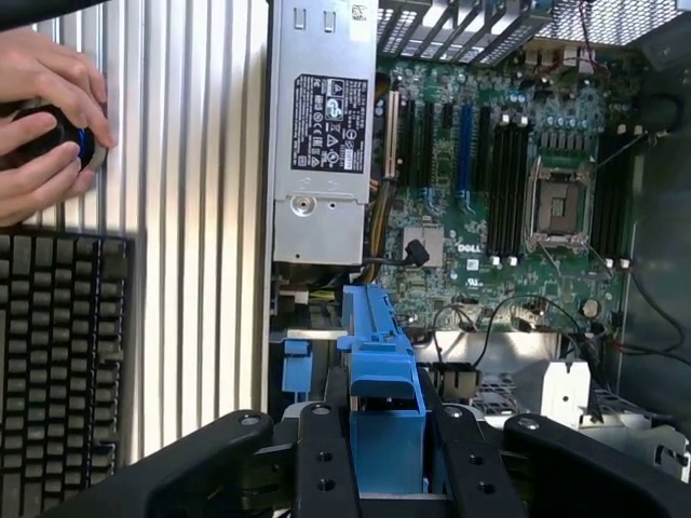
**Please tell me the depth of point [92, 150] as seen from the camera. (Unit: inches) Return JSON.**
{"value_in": 16.2}

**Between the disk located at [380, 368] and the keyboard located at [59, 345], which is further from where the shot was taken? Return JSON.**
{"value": "keyboard"}

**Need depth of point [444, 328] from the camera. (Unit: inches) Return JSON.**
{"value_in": 18.7}

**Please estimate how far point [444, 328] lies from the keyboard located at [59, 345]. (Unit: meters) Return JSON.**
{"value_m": 0.396}

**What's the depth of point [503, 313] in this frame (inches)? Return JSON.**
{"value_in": 19.0}

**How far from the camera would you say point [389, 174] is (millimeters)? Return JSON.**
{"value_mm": 438}

